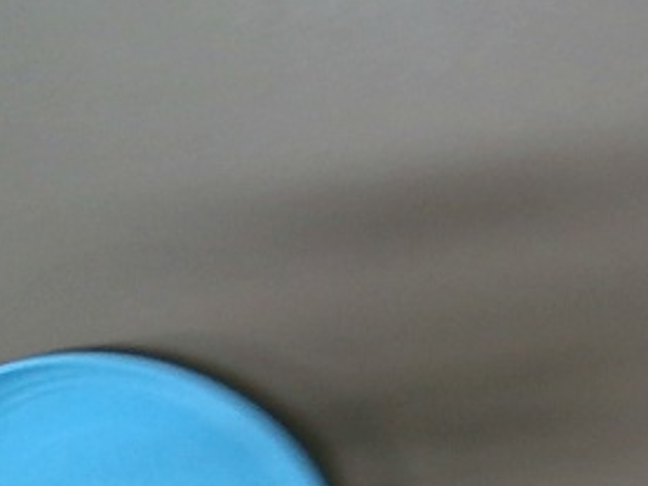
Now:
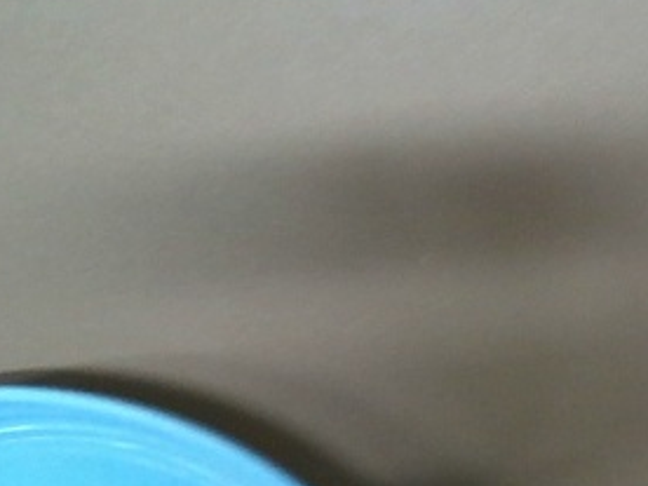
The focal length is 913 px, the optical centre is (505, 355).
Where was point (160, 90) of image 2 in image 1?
[161, 182]
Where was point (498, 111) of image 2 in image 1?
[358, 188]
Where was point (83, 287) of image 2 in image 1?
[116, 297]
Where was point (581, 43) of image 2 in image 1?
[403, 148]
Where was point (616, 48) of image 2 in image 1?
[423, 150]
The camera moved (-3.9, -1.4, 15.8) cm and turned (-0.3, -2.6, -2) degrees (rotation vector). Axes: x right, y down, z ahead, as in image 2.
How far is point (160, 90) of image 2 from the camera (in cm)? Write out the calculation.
In image 1: (161, 182)
Lens distortion: small
With the camera's turn undone = (161, 182) rotated by (0.3, 2.6, 2) degrees = (213, 169)
Shift in y = 169 − 90 = 79 px
Pixels from centre = 169 − 355 = -186 px
Depth = (focal length × move down − pixels from centre × move ahead) ÷ shift = (913 × (-1.4) − (-186) × 15.8) ÷ 79 = (-1278.2 − (-2938.8)) ÷ 79 = 1660.6 ÷ 79 = 21.0 cm
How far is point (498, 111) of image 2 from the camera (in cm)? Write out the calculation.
In image 1: (358, 188)
Lens distortion: small
With the camera's turn undone = (358, 188) rotated by (0.3, 2.6, 2) degrees = (406, 180)
Shift in x = 406 − 498 = -92 px
Pixels from centre = 406 − 505 = -99 px
Depth = (focal length × move right − pixels from centre × move ahead) ÷ shift = (913 × (-3.9) − (-99) × 15.8) ÷ (-92) = (-3560.7 − (-1564.2)) ÷ (-92) = -1996.5 ÷ (-92) = 21.7 cm
